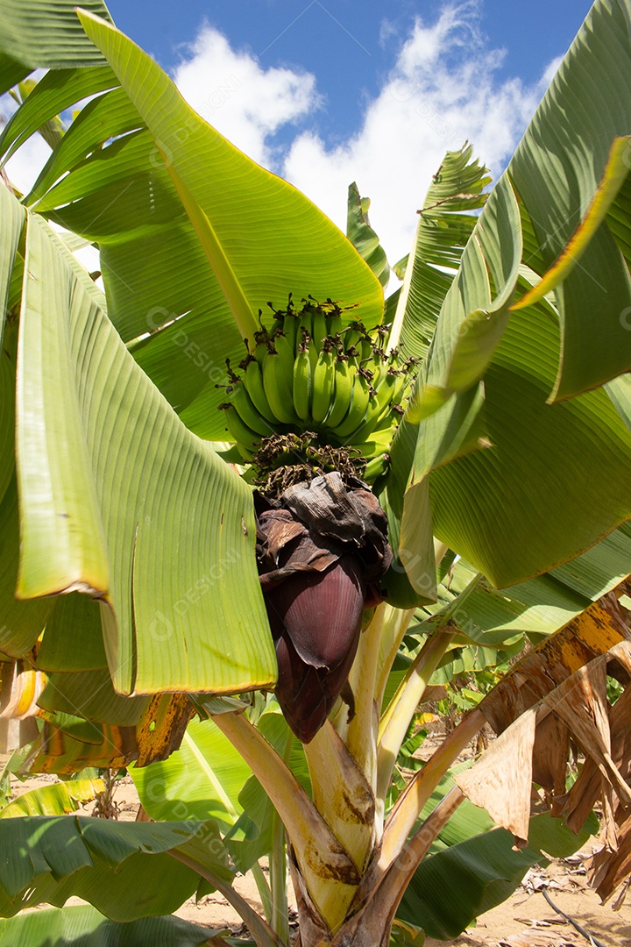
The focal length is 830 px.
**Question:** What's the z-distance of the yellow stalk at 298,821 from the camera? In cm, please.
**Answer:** 176.4 cm

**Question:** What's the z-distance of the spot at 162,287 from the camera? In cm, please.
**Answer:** 186.7 cm

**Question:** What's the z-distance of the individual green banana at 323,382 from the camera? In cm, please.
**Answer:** 157.5 cm

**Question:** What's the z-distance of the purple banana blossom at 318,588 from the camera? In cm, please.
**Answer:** 131.6 cm

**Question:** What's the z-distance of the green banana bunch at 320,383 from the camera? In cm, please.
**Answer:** 157.5 cm

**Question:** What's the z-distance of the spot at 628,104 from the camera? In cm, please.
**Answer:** 102.1 cm

